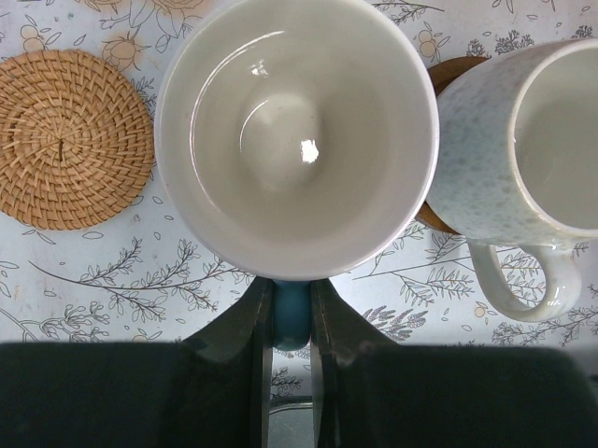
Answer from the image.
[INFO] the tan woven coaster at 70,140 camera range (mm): 198
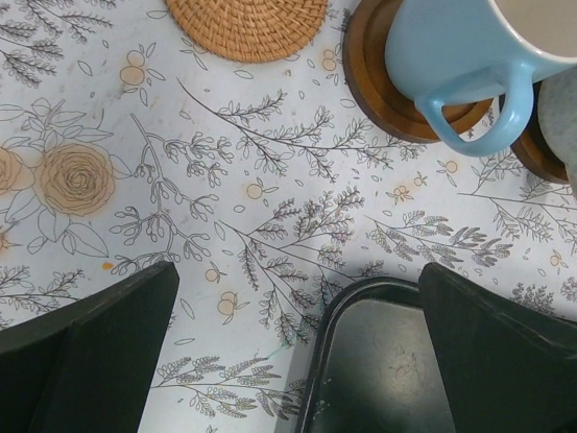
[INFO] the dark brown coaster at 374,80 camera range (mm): 250
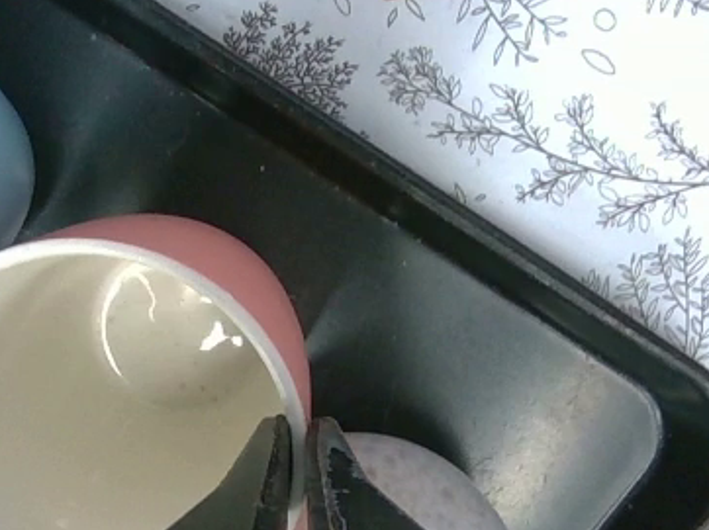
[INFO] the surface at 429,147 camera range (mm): 233
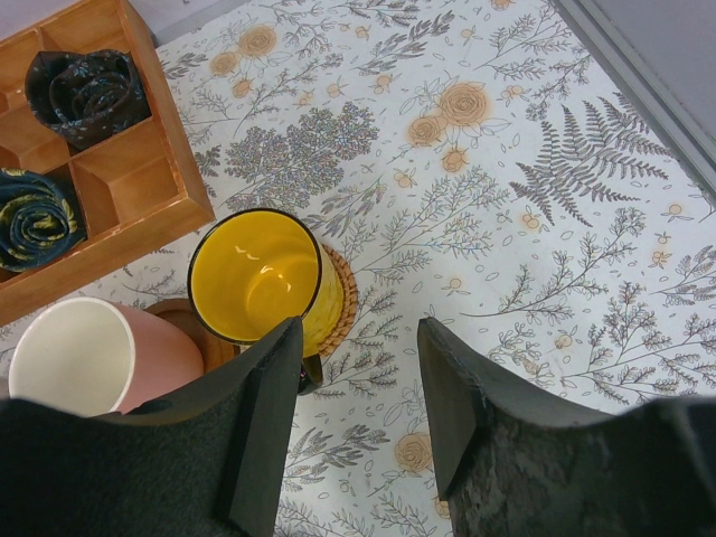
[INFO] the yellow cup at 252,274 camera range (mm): 347
